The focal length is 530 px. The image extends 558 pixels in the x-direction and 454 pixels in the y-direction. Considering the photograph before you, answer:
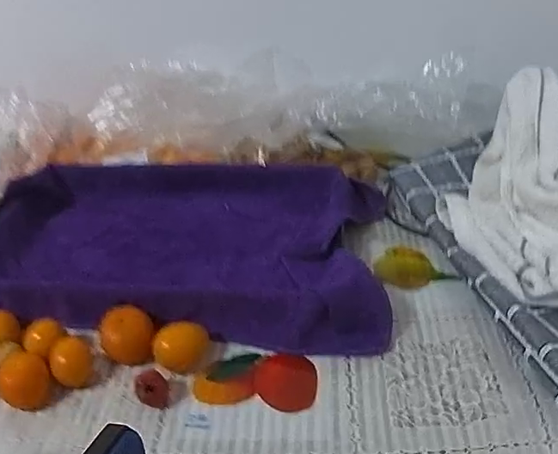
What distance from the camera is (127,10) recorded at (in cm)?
59.2

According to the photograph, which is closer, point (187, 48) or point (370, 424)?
point (370, 424)

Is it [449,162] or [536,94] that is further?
[449,162]

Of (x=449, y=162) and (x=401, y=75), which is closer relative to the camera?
(x=449, y=162)

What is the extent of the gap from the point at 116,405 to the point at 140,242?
0.19m

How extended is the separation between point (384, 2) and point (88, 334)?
18.20 inches

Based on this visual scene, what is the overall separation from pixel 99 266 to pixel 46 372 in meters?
0.14

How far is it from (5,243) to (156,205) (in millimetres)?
161

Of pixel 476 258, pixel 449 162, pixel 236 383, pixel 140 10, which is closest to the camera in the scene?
pixel 236 383

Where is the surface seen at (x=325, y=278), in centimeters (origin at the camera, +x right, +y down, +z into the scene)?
(3.5, 3.8, 39.5)

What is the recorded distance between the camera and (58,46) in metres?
0.62

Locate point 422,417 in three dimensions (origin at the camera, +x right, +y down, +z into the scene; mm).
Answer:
(88, 118, 306)

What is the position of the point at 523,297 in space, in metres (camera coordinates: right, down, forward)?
(0.178, 0.050, 0.358)

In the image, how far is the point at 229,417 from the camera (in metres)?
0.32

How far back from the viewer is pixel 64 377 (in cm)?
32.9

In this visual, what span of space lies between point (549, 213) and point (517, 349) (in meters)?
0.11

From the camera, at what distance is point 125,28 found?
604 mm

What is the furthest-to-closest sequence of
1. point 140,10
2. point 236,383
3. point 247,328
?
point 140,10, point 247,328, point 236,383

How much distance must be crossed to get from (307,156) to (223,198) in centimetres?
9.9

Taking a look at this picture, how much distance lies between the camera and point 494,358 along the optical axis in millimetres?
344

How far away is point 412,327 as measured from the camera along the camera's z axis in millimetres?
380

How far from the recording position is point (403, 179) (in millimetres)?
504

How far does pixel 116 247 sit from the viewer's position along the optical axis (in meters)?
0.48
